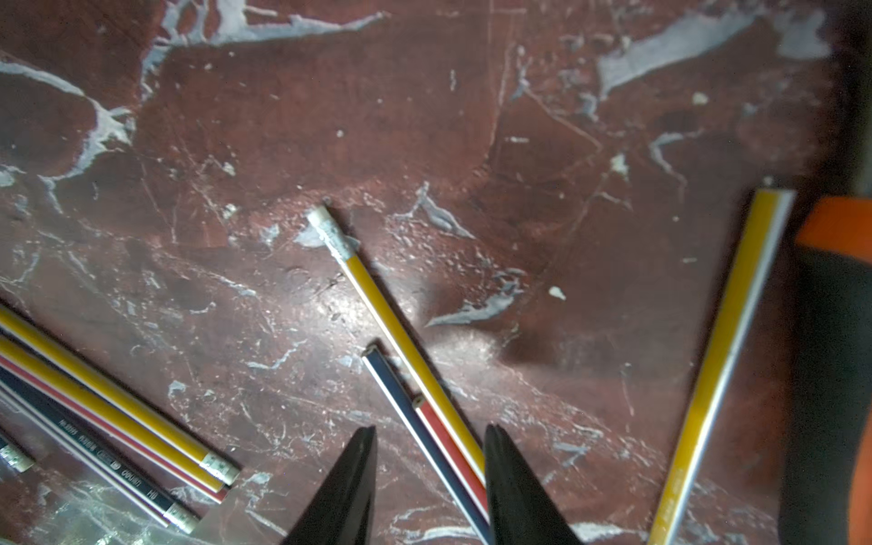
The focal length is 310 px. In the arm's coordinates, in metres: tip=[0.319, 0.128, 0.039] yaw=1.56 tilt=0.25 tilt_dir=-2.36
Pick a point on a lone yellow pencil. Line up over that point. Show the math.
Lone yellow pencil: at (722, 359)
Where the gripper would land: (443, 381)
Offset right in the picture ≈ 0.088 m
Offset up in the picture ≈ 0.025 m
Picture right, in the arm's axes = (cos(yaw), sin(yaw)) = (cos(1.56), sin(1.56)) = (0.011, 1.000)
Picture up, in the arm's axes = (-sin(yaw), cos(yaw)) = (-1.000, 0.011)
Move = offset right × picture right + offset up × picture up = 0.088 × (0.011, 1.000) + 0.025 × (-1.000, 0.011) = (-0.024, 0.088) m
Target = tip + move = (0.319, 0.128) + (-0.024, 0.088) = (0.295, 0.216) m
Length of the move = √((-0.024)² + 0.088²) = 0.091 m
Already lined up (within 0.02 m)? 0.091 ≥ 0.02, so no
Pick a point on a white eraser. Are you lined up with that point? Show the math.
White eraser: at (319, 217)
Where the gripper would land: (443, 381)
Offset right in the picture ≈ -0.046 m
Offset up in the picture ≈ 0.061 m
Picture right, in the arm's axes = (cos(yaw), sin(yaw)) = (cos(1.56), sin(1.56)) = (0.011, 1.000)
Picture up, in the arm's axes = (-sin(yaw), cos(yaw)) = (-1.000, 0.011)
Move = offset right × picture right + offset up × picture up = -0.046 × (0.011, 1.000) + 0.061 × (-1.000, 0.011) = (-0.062, -0.045) m
Target = tip + move = (0.319, 0.128) + (-0.062, -0.045) = (0.257, 0.083) m
Length of the move = √((-0.062)² + (-0.045)²) = 0.077 m
Lined up (within 0.02 m)? 0.077 ≥ 0.02, so no
